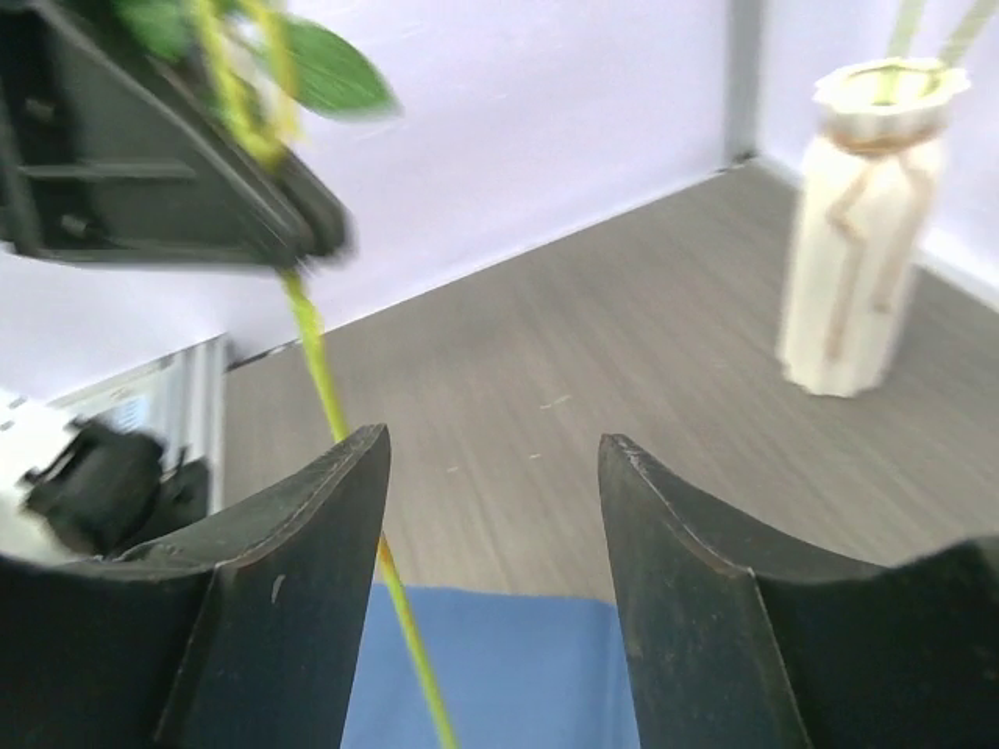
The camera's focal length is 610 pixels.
the vase z-depth ... 35.5 centimetres
the vase length ... 24.1 centimetres
line length the vase near [876, 155] to the blue paper near [533, 671] ... 38.3 centimetres
